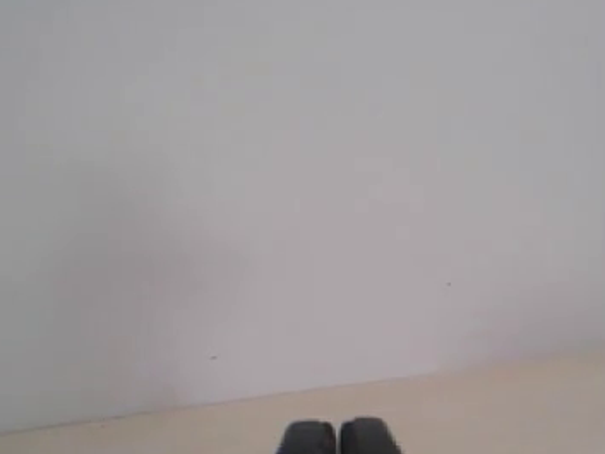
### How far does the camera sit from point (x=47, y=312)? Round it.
approximately 71 centimetres

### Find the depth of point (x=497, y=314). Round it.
approximately 70 centimetres

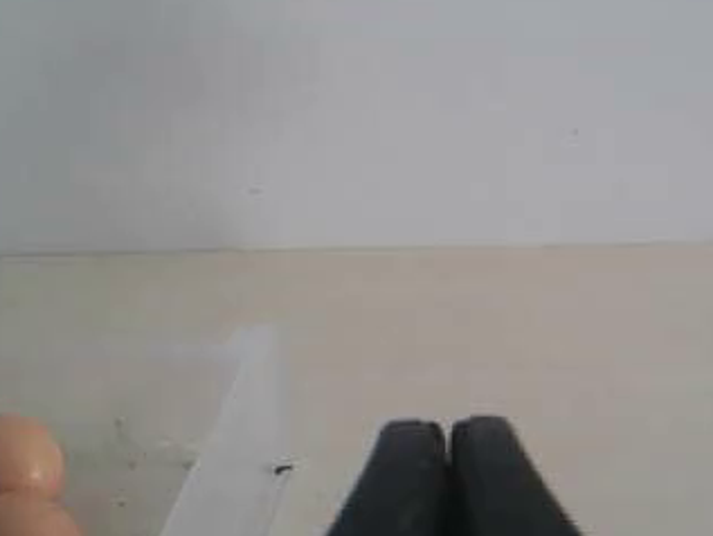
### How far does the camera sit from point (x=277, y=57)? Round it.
approximately 68 centimetres

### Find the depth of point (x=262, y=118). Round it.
approximately 70 centimetres

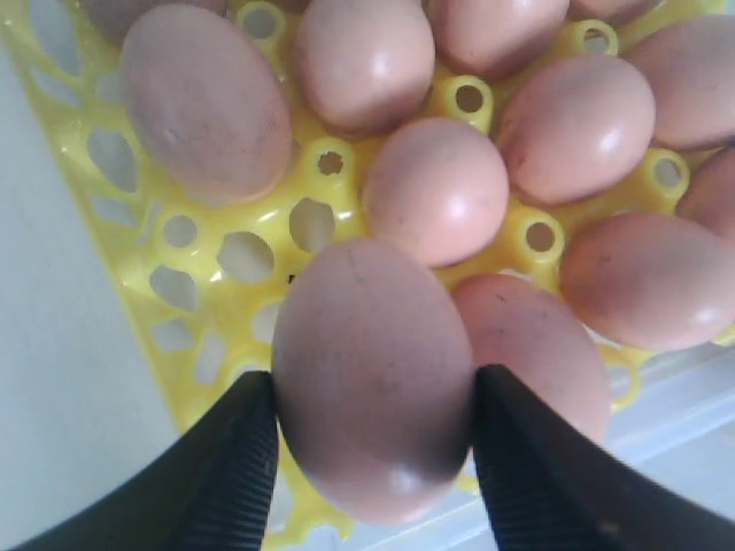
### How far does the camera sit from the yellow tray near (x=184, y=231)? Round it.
approximately 17 centimetres

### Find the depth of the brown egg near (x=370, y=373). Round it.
approximately 10 centimetres

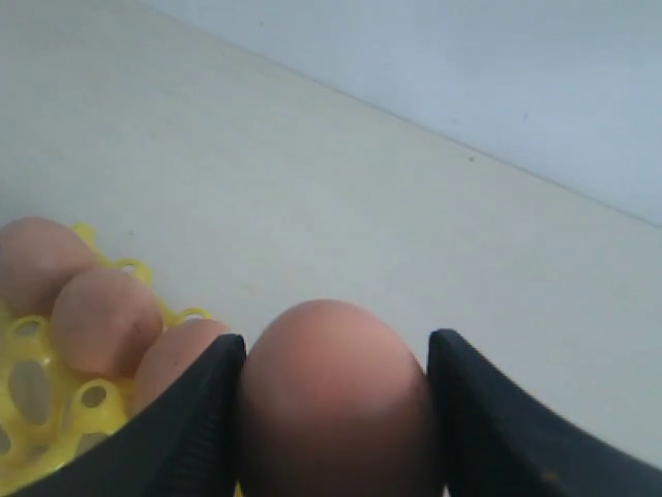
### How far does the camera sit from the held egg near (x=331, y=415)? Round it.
approximately 9 centimetres

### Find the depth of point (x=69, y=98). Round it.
approximately 43 centimetres

